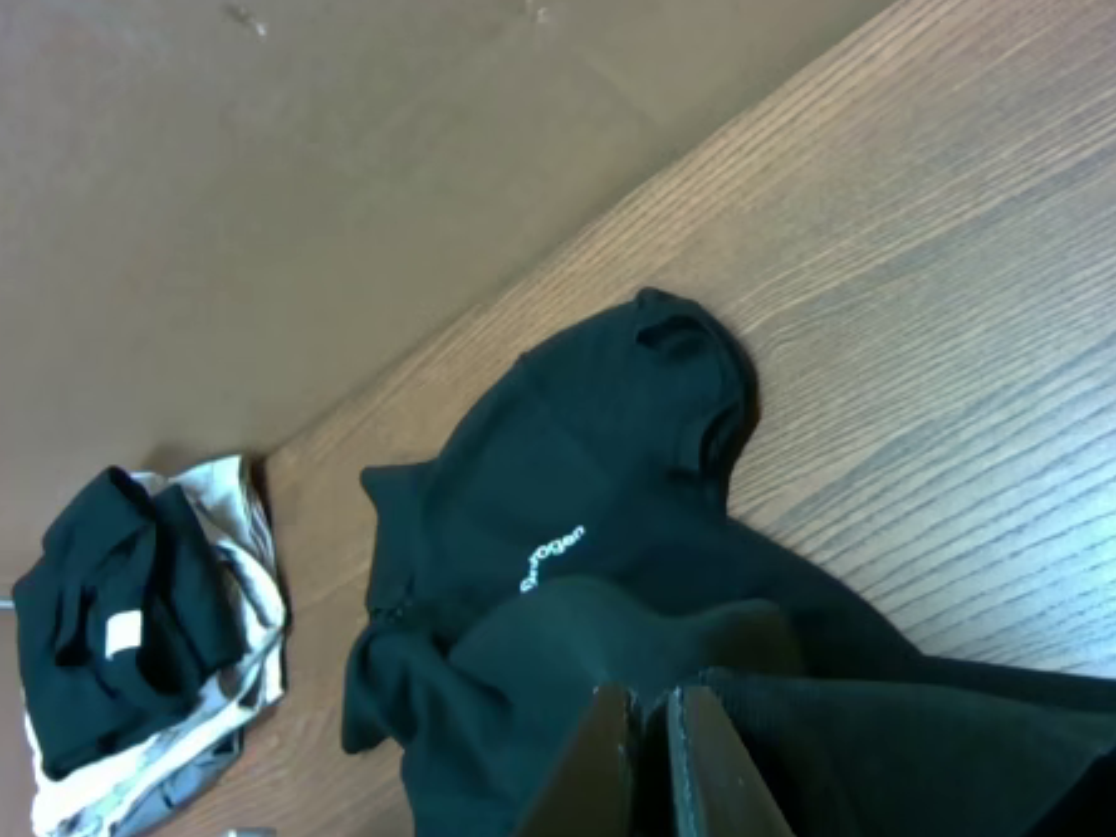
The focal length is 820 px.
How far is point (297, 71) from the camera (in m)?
0.44
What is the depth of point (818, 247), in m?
0.47
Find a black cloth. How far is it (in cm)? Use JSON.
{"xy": [131, 559], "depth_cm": 62.3}
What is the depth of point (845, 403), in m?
0.43
